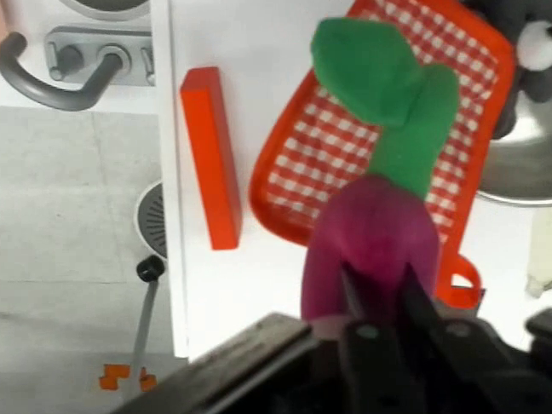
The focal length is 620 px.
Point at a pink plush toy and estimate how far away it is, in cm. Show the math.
Location: (372, 226)
Opposite edges: (303, 273), (431, 221)
Apparent size = sqrt((431 - 303)**2 + (273 - 221)**2) = 138 px
Actual size ~ 3.8 cm
Depth = focal length * actual size / apparent size = 620 * 3.8 / 138 = 17.1 cm
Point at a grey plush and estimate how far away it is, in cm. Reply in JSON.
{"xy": [517, 4], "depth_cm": 25.4}
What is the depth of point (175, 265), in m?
0.375
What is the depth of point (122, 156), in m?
1.295
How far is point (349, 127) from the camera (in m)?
0.232
